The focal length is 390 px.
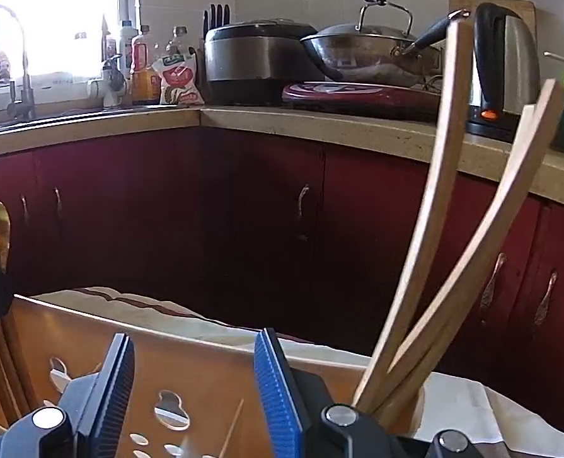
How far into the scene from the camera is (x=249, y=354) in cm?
13.2

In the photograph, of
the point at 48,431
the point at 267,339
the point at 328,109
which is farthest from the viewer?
the point at 328,109

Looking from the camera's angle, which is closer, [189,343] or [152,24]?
[189,343]

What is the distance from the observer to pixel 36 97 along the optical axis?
1.024 metres

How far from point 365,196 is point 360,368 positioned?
1.580ft

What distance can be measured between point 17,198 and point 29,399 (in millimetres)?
597

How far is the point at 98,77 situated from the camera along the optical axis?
1110 mm

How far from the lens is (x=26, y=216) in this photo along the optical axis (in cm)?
61.8

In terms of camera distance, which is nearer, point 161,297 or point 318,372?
point 318,372

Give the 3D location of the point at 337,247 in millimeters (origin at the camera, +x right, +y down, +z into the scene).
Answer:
(95, 30, 651)

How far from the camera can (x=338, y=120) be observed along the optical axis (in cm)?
58.5

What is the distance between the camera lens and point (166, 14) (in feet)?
4.235

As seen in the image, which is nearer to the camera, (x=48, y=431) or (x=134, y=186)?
(x=48, y=431)

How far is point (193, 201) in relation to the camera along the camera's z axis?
0.898 meters

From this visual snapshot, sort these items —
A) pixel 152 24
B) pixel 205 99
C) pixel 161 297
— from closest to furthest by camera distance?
pixel 161 297
pixel 205 99
pixel 152 24

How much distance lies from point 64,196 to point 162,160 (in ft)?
0.764

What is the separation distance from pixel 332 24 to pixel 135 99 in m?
0.712

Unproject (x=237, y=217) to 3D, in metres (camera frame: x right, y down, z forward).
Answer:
(-0.098, -0.025, 0.844)

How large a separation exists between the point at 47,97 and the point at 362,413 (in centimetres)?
134.0

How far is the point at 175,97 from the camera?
3.398 ft

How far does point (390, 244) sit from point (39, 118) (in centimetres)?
105.0

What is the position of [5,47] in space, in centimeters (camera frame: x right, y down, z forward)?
(-86.1, -62.8, 92.3)

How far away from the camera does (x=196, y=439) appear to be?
147 millimetres
